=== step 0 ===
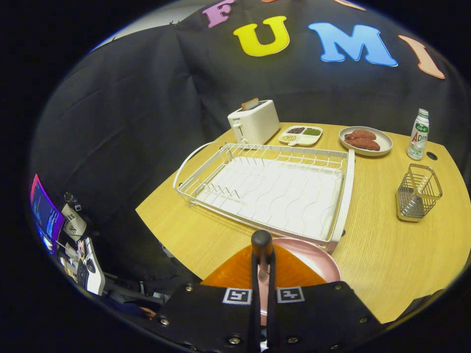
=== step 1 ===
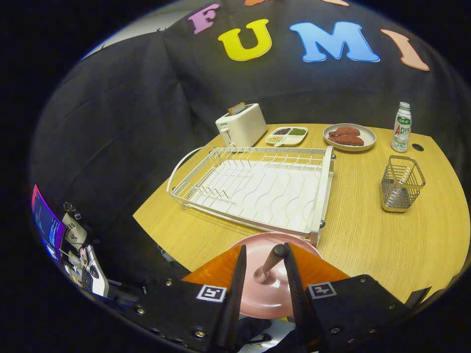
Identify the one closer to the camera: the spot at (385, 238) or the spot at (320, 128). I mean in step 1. The spot at (385, 238)
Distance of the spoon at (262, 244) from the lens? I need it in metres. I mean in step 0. 0.095 m
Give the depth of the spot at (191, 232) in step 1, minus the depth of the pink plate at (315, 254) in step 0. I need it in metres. 0.176 m
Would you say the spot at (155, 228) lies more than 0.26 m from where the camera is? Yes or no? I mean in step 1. Yes
